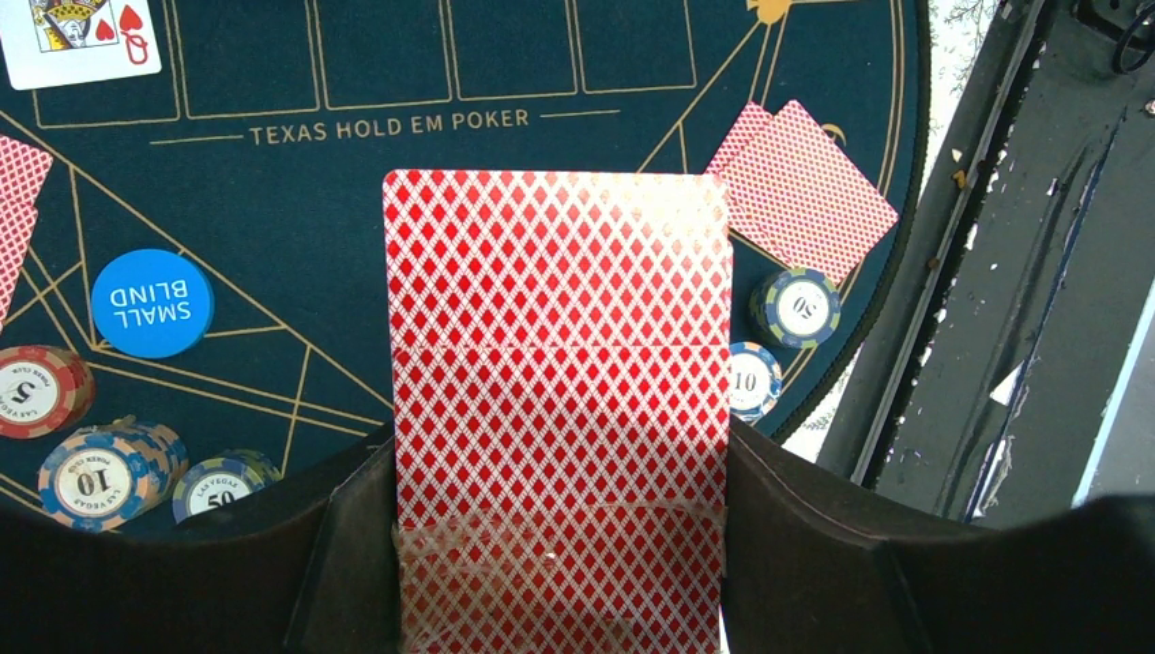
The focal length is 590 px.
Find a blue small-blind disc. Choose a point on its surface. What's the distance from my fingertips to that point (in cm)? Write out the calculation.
Where the fingertips would meet: pixel (571, 407), depth ≈ 14.9 cm
Blue small-blind disc: pixel (153, 303), depth ≈ 26.5 cm
Forward = object depth - fingertip depth = 26.5 - 14.9 = 11.6 cm
Right of the fingertips ≈ -19.3 cm
Down from the fingertips ≈ -3.2 cm
Total distance = sqrt(forward^2 + right^2 + down^2) = sqrt(11.6^2 + (-19.3)^2 + (-3.2)^2) = 22.7 cm
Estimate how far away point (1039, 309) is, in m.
0.337
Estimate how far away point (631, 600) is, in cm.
11.1
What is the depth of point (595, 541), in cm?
10.9
